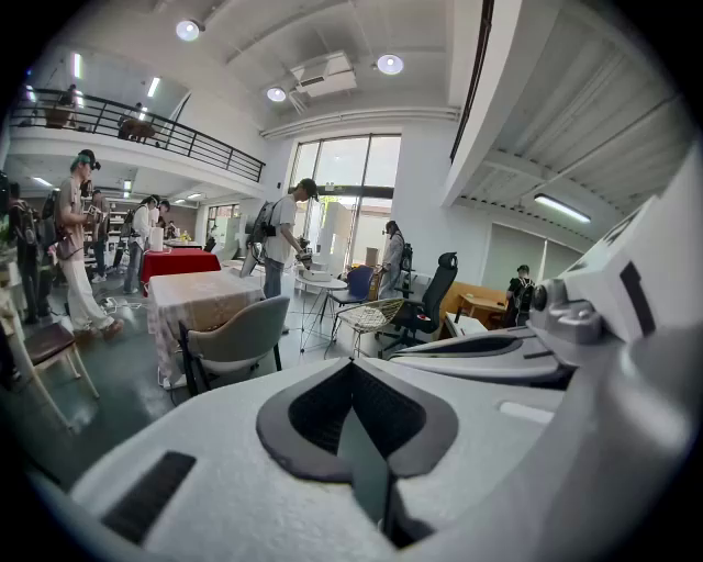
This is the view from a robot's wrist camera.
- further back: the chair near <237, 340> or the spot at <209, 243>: spot at <209, 243>
